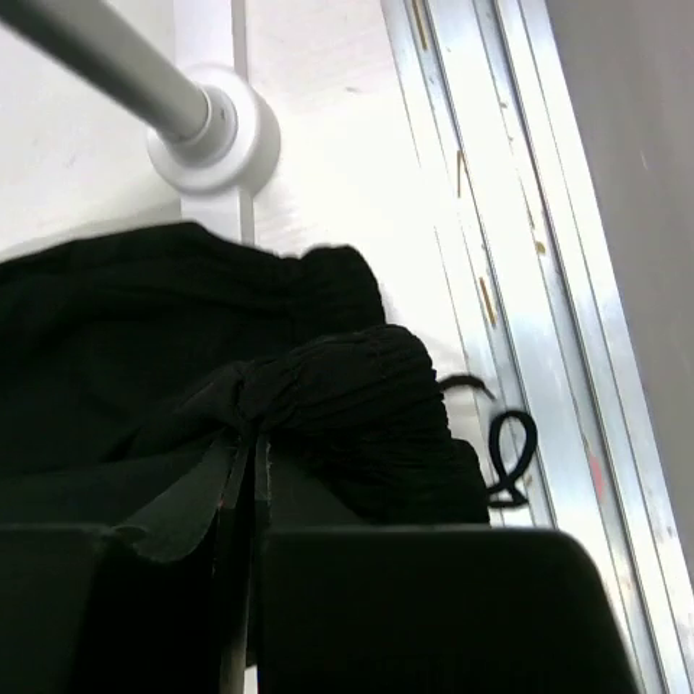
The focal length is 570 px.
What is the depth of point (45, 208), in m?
0.305
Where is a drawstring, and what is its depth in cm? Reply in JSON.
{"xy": [506, 480], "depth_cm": 25.5}
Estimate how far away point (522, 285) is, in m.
0.255
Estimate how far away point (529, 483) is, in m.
0.255
